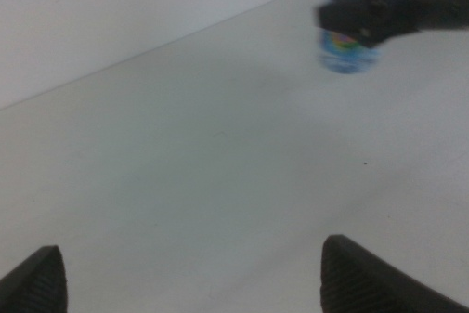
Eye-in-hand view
Image up/down needed from the tool axis for the bottle at (347, 58): up
the bottle at (347, 58) left-right offset relative to the gripper: 6.5 inches right
tool tip to the bottle at (347, 58) along axis: 13.7 inches
